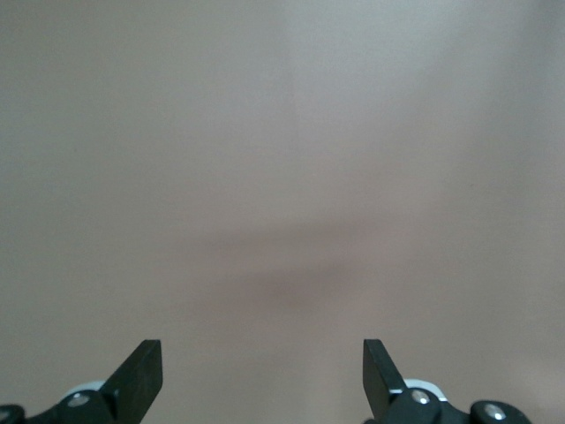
- depth from camera for the surface at column 208, row 87
- Approximately 19.6 inches.
- Estimate how far from the lens the surface at column 274, row 45 is.
- It's roughly 19.1 inches from the lens.
- how far apart the surface at column 493, row 219 and the surface at column 208, row 87
- approx 19.0 inches
